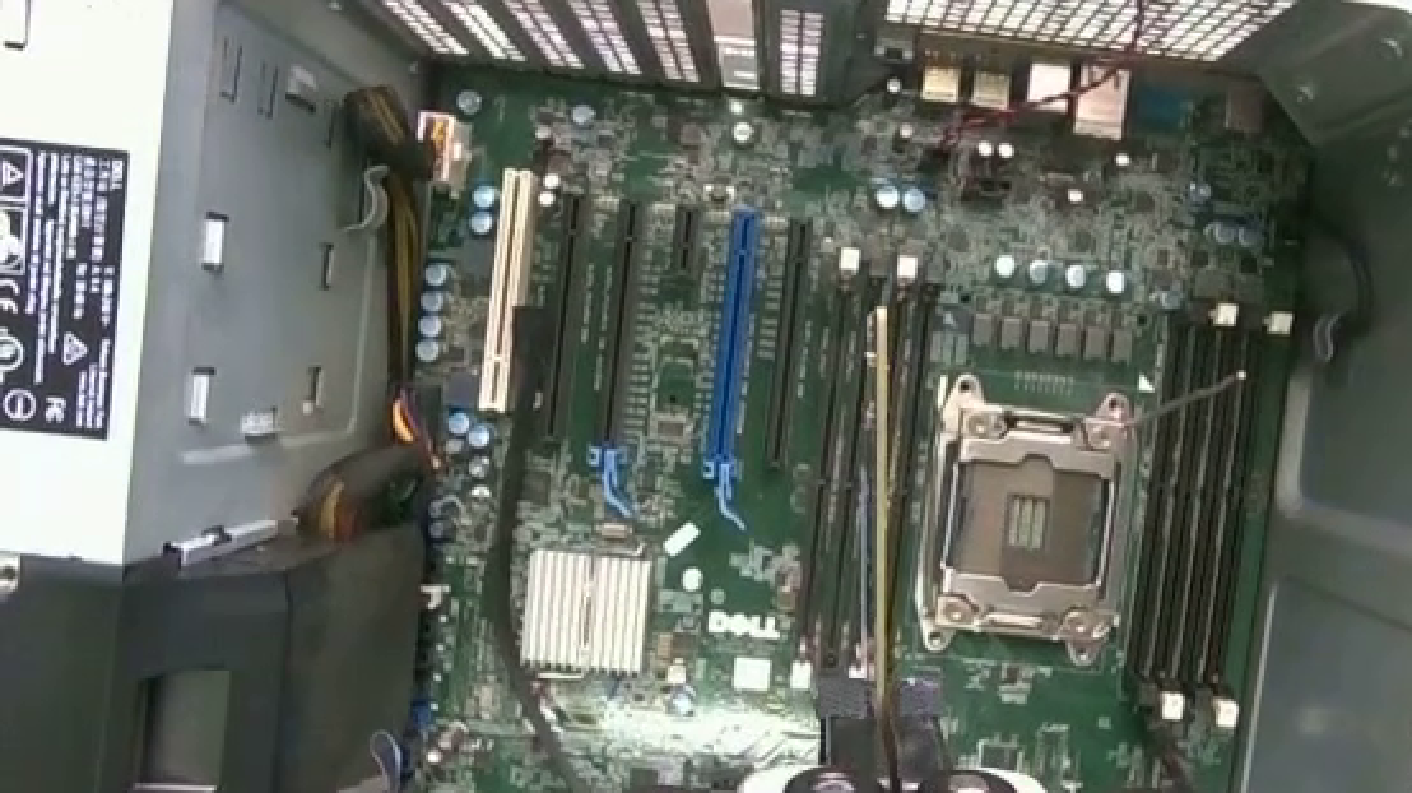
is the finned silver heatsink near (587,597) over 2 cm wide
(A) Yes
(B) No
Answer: A
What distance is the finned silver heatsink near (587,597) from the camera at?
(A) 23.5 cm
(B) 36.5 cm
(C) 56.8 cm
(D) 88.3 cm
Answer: B
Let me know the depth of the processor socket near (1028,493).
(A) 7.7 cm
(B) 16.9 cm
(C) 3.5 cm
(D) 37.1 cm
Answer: D
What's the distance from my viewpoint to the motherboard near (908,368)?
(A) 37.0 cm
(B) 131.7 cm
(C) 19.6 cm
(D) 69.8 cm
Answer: A
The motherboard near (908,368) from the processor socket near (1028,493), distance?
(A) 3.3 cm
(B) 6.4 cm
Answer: B
